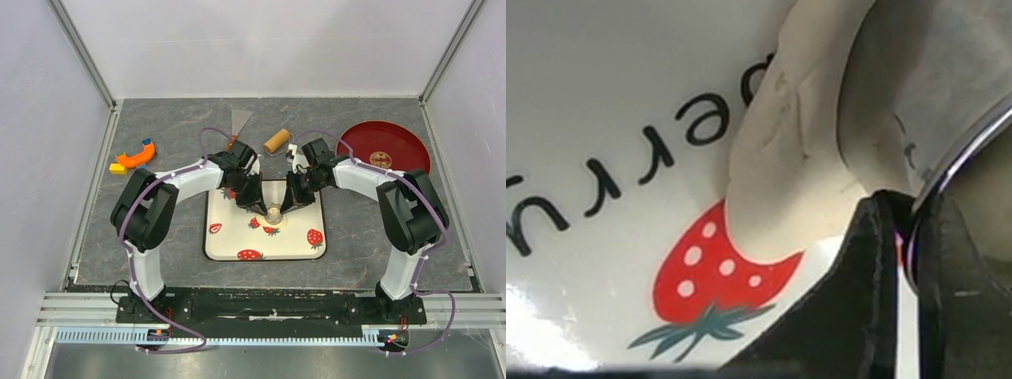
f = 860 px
Q: does the flattened dough at [783, 121] sit further than 66 mm away from the lens
A: Yes.
Q: What is the depth value of the point at [825, 368]?
A: 78 mm.
Q: What's the camera depth reading for the point at [532, 307]?
A: 155 mm.
Q: How do the point at [554, 15] and the point at [639, 157] compare, which is closer to the camera?
A: The point at [554, 15].
Q: What distance is the point at [951, 109] from the camera at?
A: 128 mm.
Q: Please report the distance between the lens and the point at [590, 297].
A: 159 mm.
Q: Could you estimate how far the point at [689, 176] is from the camera?
A: 152 mm.
